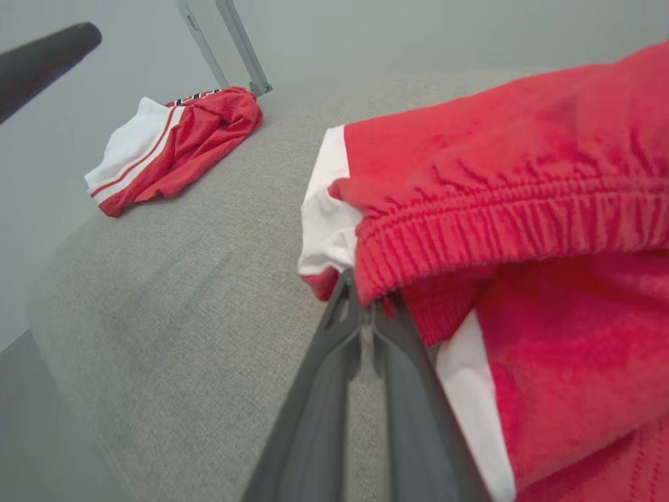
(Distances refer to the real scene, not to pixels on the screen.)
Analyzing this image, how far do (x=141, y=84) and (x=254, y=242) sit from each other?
32.01 inches

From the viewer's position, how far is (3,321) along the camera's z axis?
2.516 ft

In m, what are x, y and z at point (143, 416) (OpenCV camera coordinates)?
(-0.115, 0.100, 0.211)

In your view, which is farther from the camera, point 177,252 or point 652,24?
point 652,24

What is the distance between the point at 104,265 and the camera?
33.5 centimetres

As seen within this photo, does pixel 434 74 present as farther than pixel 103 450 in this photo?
Yes

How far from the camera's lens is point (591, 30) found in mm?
495

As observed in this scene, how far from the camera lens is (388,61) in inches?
29.80

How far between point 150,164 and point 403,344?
41.2cm

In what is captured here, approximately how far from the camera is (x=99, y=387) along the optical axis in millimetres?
244

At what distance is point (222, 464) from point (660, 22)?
0.723m

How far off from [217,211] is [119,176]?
159mm

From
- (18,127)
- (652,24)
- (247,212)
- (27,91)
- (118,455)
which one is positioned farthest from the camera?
(18,127)

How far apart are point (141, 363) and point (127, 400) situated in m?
0.024

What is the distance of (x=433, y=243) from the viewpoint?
0.089 meters

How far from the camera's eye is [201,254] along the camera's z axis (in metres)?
0.280

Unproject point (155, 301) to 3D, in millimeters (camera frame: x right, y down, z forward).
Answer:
(-136, 39, 268)

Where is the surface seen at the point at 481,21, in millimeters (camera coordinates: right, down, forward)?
(262, -409, 586)

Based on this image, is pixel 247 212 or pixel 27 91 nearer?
pixel 27 91

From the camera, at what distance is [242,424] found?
0.581ft

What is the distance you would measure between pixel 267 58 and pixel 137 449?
3.414 feet

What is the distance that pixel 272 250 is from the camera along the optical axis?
24.8 centimetres

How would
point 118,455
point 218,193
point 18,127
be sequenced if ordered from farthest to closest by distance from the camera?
point 18,127, point 218,193, point 118,455
